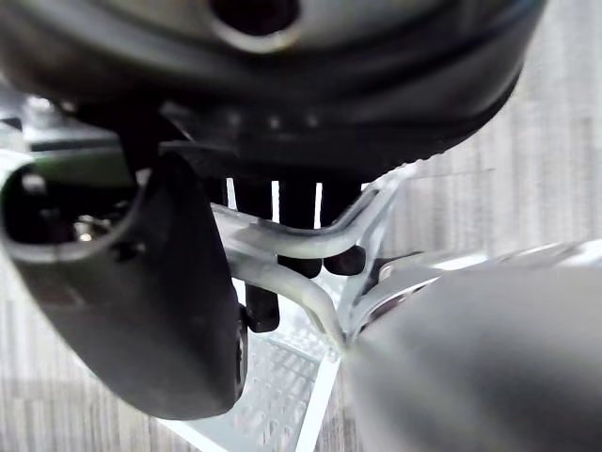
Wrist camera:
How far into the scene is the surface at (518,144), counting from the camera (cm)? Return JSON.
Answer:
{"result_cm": 60.7}
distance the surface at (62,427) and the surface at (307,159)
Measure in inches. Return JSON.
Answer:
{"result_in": 42.5}
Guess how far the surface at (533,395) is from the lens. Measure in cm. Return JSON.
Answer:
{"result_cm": 8.9}
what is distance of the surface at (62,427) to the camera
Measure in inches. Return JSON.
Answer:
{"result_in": 29.0}
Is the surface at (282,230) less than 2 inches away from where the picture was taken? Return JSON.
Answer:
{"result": false}
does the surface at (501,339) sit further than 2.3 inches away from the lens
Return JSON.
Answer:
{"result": true}
